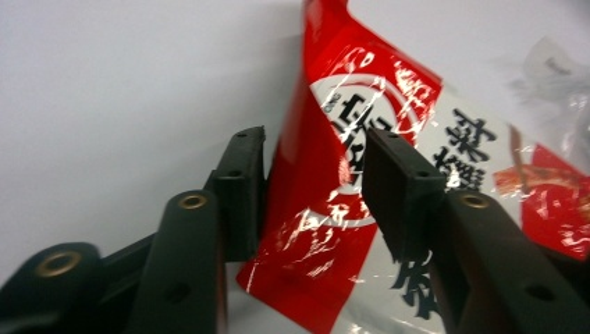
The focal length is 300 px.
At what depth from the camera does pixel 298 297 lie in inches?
4.00

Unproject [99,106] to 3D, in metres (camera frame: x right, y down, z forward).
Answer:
(-0.076, -0.024, 0.117)

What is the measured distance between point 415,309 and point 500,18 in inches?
10.10

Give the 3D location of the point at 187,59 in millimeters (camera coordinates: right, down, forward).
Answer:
(-50, -50, 139)

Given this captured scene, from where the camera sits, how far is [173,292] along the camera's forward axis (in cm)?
5.0

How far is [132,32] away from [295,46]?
79mm

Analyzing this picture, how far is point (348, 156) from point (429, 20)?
0.484 ft

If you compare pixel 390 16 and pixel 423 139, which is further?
pixel 390 16

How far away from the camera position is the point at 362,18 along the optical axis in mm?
192

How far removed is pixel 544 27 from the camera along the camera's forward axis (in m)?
0.264

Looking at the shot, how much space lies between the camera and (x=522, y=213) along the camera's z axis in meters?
0.139

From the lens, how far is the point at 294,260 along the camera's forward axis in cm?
10.6

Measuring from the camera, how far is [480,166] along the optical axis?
14.9 centimetres

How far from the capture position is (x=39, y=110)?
0.110 meters

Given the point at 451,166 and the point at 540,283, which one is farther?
the point at 451,166

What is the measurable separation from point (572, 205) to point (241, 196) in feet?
0.541

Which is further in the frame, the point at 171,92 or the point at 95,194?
the point at 171,92
